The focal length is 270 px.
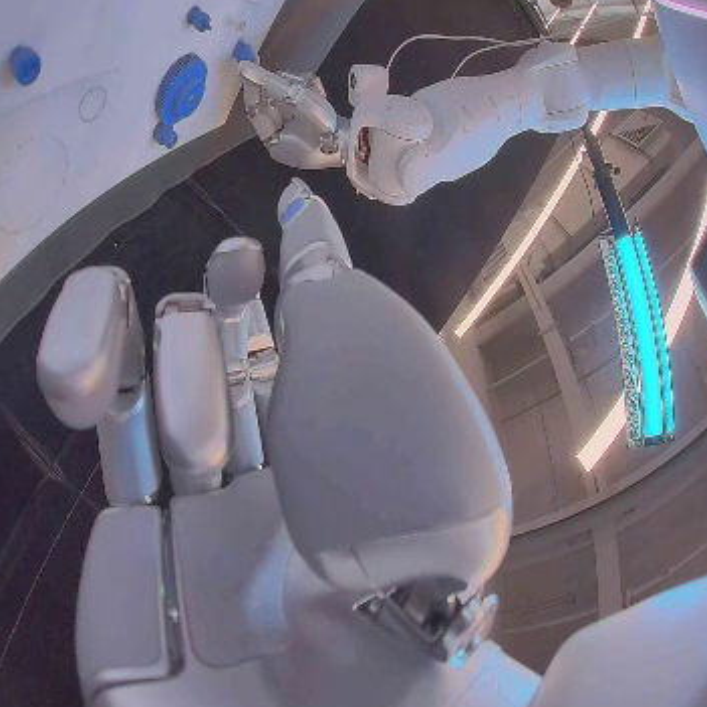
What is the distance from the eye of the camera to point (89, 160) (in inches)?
4.64

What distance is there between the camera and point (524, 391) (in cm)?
264.0

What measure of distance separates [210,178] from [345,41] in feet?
1.864

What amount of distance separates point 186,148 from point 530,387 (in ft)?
10.480

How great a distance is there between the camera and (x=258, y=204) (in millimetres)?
861

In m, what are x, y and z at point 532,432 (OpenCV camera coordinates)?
(1.859, 0.696, 2.516)

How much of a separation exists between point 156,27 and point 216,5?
6.8 centimetres

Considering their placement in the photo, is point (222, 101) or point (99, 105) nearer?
point (99, 105)

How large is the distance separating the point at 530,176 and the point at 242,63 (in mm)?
1503

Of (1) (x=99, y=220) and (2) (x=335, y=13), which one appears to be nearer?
(1) (x=99, y=220)

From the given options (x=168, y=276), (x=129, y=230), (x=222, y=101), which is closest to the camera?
(x=222, y=101)

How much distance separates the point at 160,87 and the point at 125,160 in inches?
2.57

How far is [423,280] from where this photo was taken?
50.02 inches

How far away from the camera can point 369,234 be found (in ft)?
3.591

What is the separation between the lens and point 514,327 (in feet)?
8.861

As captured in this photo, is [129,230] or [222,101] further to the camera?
[129,230]

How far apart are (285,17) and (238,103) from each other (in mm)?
128

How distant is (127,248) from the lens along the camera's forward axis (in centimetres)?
51.4

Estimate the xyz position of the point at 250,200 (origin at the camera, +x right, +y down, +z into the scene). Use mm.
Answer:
(-358, -432, 845)

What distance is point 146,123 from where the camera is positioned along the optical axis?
15.7 centimetres

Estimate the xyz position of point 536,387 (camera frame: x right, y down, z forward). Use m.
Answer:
(1.938, 0.343, 2.573)

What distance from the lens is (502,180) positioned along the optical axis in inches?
44.45

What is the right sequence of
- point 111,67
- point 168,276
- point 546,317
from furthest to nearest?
1. point 546,317
2. point 168,276
3. point 111,67
